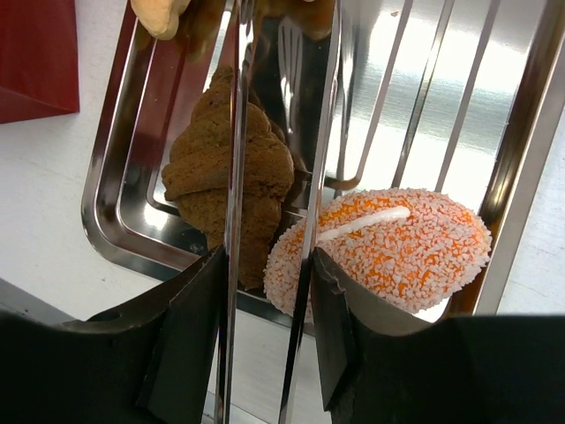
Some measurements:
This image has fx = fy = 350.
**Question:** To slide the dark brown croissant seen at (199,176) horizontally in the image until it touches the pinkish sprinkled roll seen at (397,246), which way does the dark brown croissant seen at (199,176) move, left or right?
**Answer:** right

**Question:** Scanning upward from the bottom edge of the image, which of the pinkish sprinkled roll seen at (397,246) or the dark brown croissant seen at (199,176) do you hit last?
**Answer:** the dark brown croissant

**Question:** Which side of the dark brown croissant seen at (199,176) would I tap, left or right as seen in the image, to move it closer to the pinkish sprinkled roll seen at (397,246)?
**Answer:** left

